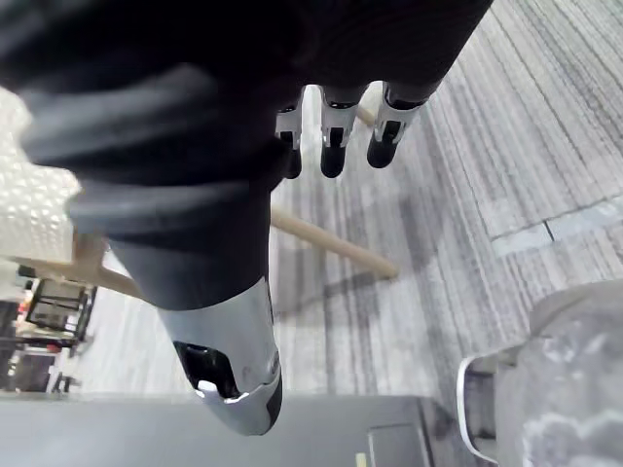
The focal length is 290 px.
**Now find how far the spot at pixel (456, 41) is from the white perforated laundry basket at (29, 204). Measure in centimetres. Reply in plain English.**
approx 38.2 centimetres

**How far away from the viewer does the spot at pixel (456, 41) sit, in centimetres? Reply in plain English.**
Approximately 6.8 centimetres.

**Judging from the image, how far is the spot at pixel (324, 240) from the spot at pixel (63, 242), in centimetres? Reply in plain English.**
That's roughly 31.0 centimetres.

